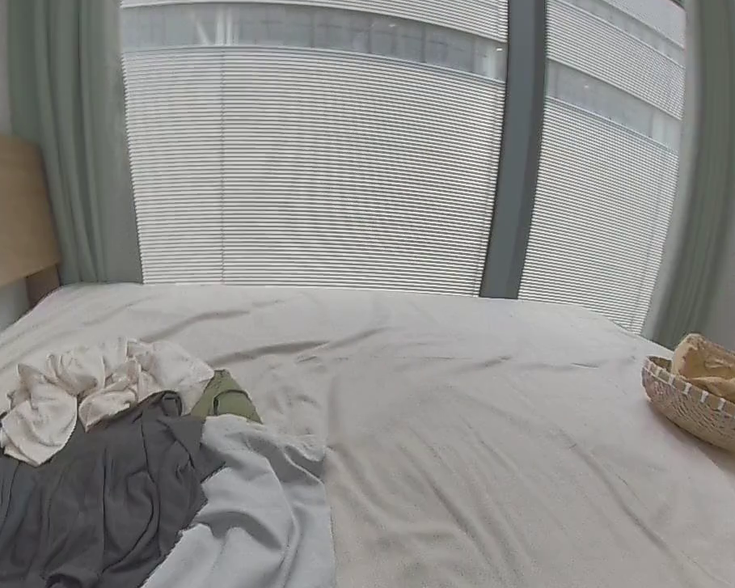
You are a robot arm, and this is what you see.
Q: Figure out whether point 80,387 or point 343,253 is nearer the camera.
A: Point 80,387
Q: Figure out whether point 580,236 or point 358,532 is nearer the camera.
A: Point 358,532
Q: Figure out whether point 460,313 or point 618,326 is nearer the camera.
A: Point 460,313
Q: How far is point 251,57 from where the picture was taken?
A: Approximately 136cm
